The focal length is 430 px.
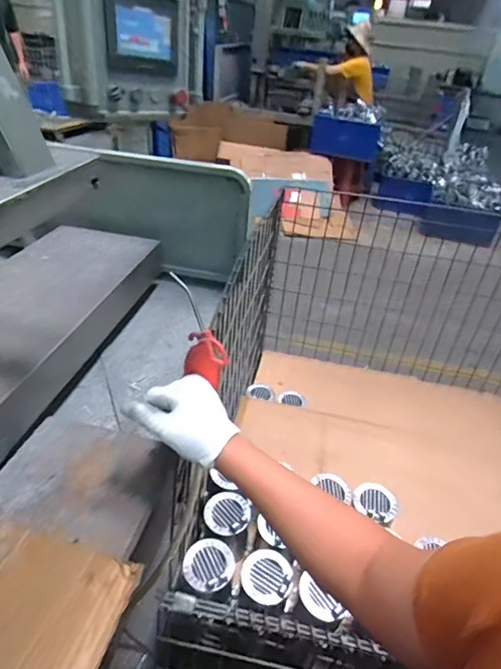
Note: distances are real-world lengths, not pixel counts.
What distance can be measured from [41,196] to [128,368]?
41.9 centimetres

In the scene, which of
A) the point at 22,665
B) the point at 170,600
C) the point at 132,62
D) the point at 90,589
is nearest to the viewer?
the point at 22,665

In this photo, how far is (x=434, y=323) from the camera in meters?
1.475

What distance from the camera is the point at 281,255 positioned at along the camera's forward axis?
55.33 inches

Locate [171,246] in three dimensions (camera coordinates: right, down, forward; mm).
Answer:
(-187, -209, 1026)

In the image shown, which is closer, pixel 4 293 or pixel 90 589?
pixel 90 589

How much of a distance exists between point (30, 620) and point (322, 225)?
45.94 inches

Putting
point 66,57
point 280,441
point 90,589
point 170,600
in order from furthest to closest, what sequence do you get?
point 280,441
point 66,57
point 170,600
point 90,589

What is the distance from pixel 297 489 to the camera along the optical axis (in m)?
0.461

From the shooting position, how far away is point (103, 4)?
808 mm

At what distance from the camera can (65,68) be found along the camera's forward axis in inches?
31.89

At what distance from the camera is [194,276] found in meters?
1.052

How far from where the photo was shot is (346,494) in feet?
2.860

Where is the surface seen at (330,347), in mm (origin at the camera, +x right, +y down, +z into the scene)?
(291, 46, 1579)

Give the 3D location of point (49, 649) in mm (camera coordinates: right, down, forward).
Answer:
(-184, 287, 394)

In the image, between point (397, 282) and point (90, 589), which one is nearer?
point (90, 589)

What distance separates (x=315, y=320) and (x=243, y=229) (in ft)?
2.146

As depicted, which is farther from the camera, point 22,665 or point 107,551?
point 107,551

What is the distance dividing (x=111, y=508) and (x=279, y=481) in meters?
0.208

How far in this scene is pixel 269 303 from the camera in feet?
4.952

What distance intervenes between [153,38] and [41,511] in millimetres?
924

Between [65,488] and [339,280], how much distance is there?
110.0 cm

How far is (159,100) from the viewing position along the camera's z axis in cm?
99.1
